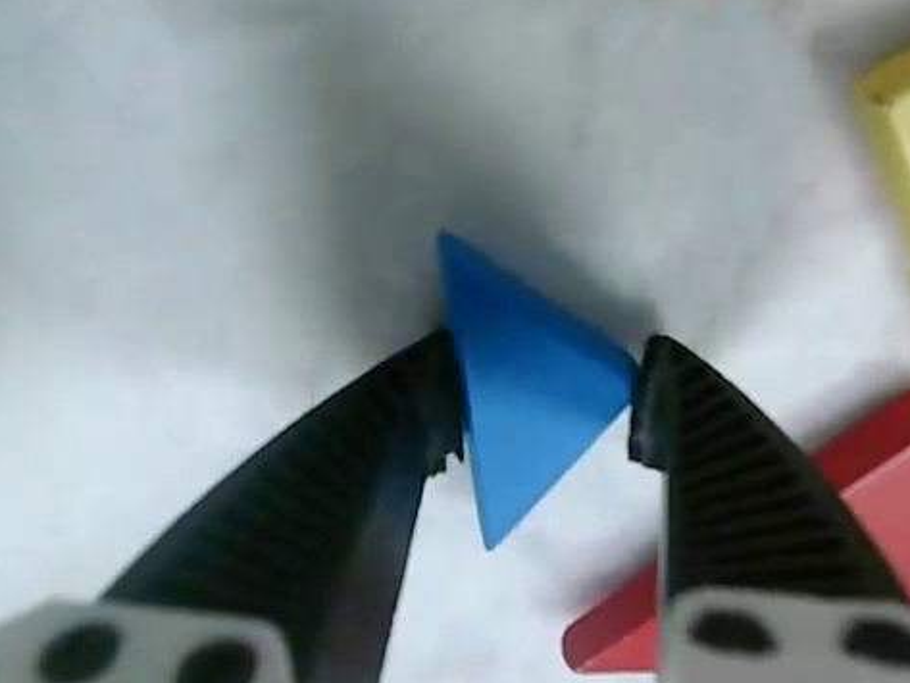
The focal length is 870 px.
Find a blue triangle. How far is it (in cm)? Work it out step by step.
Position in the image: (520, 399)
Opposite edges: (463, 393), (636, 365)
Apparent span = √((636 − 463)² + (393 − 365)²) = 175 px
Real span ≈ 2.3 cm
Distance = focal length × real span / apparent span = 870 × 2.3 / 175 = 11.4 cm
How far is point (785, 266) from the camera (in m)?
0.119
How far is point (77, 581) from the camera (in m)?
0.124
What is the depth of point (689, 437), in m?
0.100
